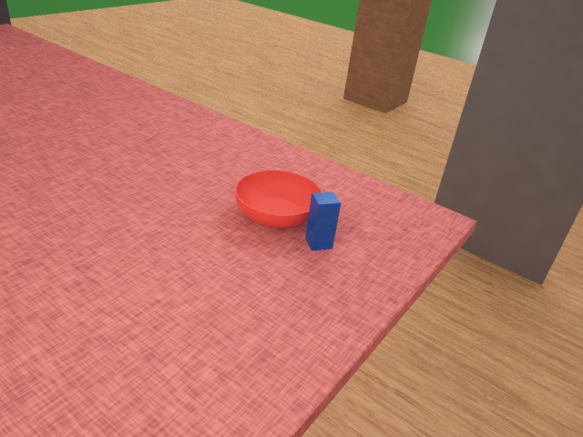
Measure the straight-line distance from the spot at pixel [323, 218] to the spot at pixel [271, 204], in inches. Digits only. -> 5.8
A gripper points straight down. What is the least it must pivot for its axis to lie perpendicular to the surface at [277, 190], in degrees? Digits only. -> 40
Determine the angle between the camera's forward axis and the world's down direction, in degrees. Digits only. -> 56
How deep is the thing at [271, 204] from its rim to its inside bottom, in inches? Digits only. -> 1.6
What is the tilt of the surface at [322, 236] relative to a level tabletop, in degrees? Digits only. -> 90
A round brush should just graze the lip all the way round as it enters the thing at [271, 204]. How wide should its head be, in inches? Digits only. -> 5.5
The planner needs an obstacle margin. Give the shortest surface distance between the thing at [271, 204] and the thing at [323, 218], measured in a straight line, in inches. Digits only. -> 0.3
